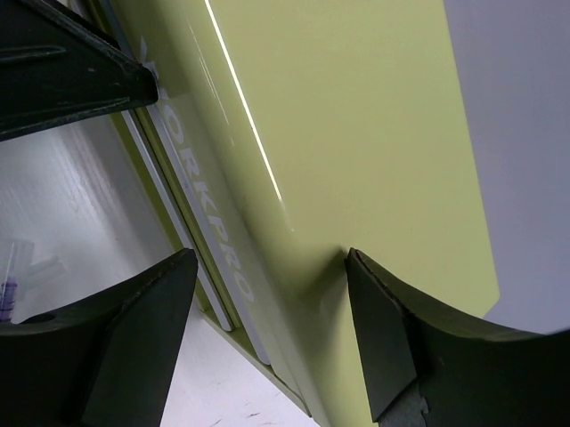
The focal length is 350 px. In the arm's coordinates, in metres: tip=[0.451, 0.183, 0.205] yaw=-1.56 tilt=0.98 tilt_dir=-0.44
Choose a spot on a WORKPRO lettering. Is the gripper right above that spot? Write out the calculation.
WORKPRO lettering: pixel (209, 213)
Going straight down, the gripper lands at: (270, 257)
Offset right in the picture: about -0.015 m
Offset up in the picture: about 0.018 m
Picture right, in the arm's axes = (cos(yaw), sin(yaw)) = (cos(-1.56), sin(-1.56)) = (0.011, -1.000)
Picture up, in the arm's axes = (-sin(yaw), cos(yaw)) = (1.000, 0.011)
Move = offset right * picture right + offset up * picture up = -0.015 * (0.011, -1.000) + 0.018 * (1.000, 0.011) = (0.018, 0.015) m
Target = tip + move = (0.451, 0.183) + (0.018, 0.015) = (0.469, 0.198) m
Length of the move = sqrt(0.018^2 + 0.015^2) = 0.023 m
Lined up (within 0.02 m)? 0.023 >= 0.02, so no
